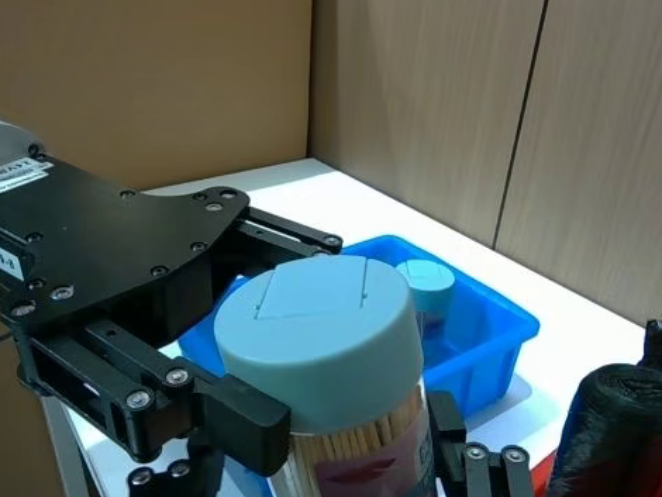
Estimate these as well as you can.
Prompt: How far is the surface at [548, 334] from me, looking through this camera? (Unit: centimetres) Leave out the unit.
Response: 54.4

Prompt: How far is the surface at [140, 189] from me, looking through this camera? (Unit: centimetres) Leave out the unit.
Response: 77.4

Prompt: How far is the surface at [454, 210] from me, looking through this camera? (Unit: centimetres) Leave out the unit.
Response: 72.7

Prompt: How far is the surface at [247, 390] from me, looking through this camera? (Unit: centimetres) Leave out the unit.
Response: 12.4

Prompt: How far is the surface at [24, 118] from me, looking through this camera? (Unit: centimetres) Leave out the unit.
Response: 64.0

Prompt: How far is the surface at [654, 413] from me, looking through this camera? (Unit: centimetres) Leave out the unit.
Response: 21.7

